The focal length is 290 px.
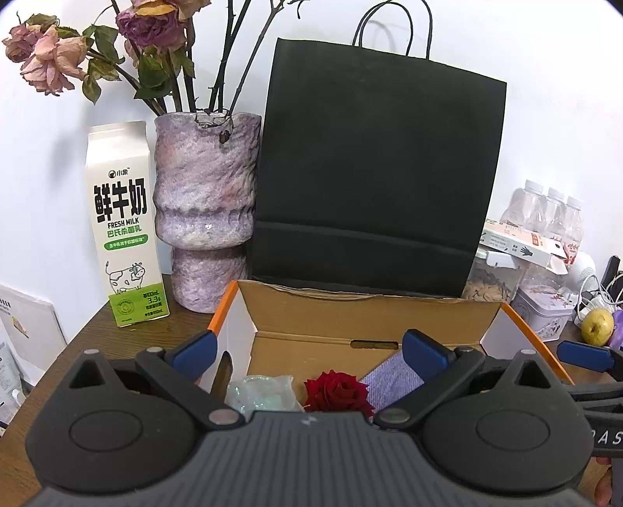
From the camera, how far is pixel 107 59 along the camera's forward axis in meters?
0.183

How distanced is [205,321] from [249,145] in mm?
210

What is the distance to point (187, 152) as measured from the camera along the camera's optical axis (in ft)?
0.827

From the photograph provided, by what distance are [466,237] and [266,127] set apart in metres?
0.241

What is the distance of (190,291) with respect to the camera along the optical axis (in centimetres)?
33.2

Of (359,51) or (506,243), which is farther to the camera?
(506,243)

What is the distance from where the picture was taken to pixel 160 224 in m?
0.288

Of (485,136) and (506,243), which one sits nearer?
(485,136)

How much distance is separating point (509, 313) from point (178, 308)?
1.362 feet

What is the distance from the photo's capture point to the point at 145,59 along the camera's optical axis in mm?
216

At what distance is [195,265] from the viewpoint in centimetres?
32.0

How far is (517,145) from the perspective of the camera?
0.347m

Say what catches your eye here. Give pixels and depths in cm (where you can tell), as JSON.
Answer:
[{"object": "purple cloth", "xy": [392, 380], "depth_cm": 23.7}, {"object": "milk carton", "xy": [124, 225], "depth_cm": 25.7}, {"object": "black paper bag", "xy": [373, 175], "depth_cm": 27.7}, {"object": "clear plastic packet", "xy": [261, 392]}, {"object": "open cardboard box", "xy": [366, 315], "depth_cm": 30.6}]

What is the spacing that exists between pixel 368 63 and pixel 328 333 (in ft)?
0.951

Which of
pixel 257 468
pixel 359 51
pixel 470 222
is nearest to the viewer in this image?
pixel 257 468

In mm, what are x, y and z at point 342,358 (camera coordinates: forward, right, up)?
(301, 36, -106)

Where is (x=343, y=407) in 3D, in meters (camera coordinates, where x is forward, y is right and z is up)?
(0.201, 0.026, -0.112)

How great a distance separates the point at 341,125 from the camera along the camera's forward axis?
26.1cm
